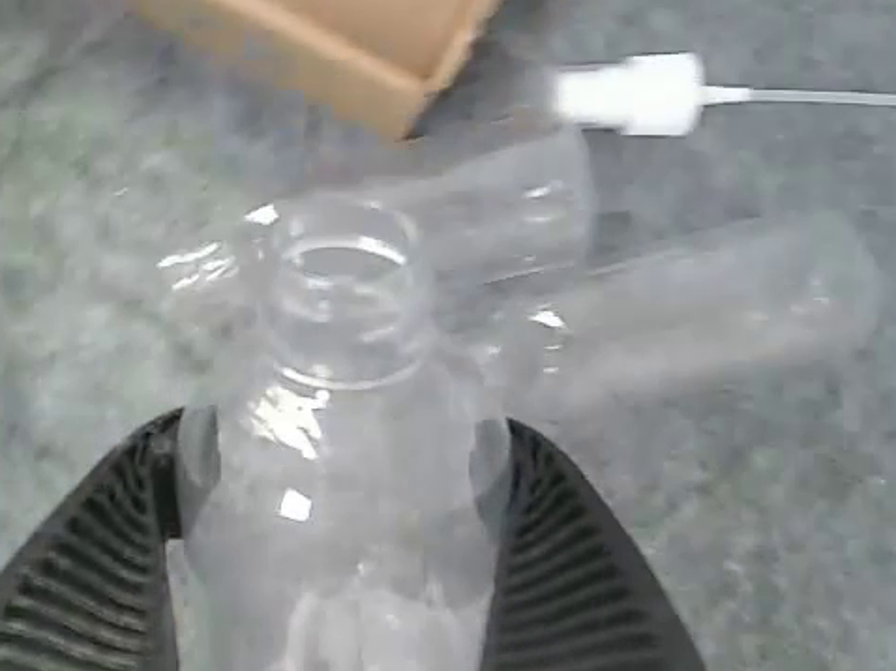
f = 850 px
(1) Quick check: width of the bottle near (x=758, y=295)? (in mm) Digits only.
Solution: 42
(2) Tell me how long the bottle near (x=758, y=295) is, end to end. (in mm) Digits only.
Solution: 122
